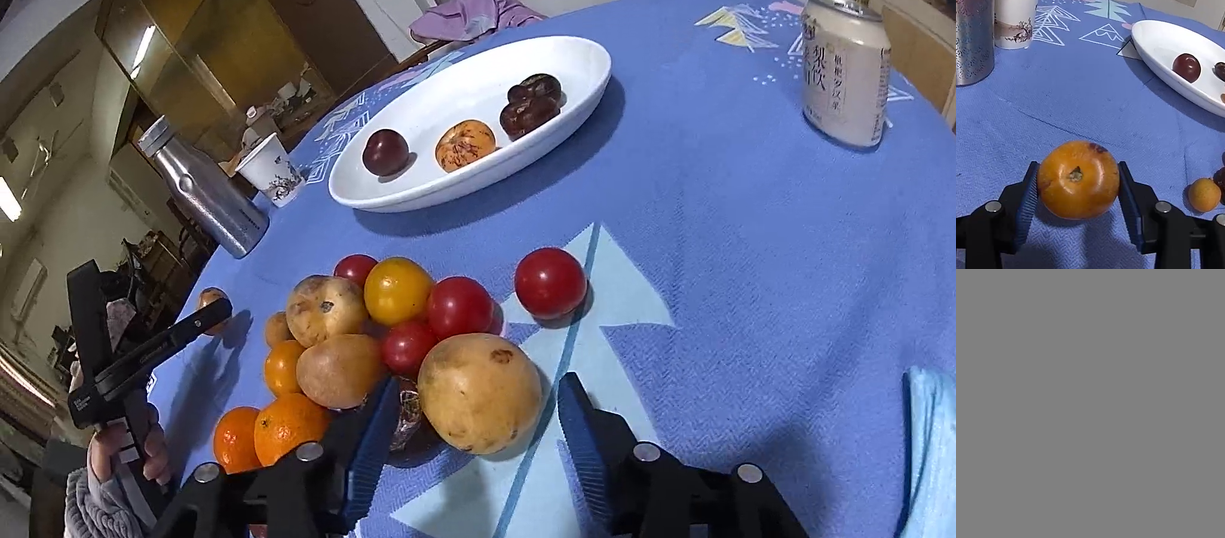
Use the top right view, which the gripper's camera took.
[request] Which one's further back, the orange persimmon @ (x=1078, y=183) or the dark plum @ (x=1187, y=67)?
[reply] the dark plum
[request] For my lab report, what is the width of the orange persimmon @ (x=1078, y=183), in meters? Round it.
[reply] approximately 0.04 m
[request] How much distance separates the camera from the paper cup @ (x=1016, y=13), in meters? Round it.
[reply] approximately 0.22 m
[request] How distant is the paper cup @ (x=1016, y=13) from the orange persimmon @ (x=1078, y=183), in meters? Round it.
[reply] approximately 0.21 m
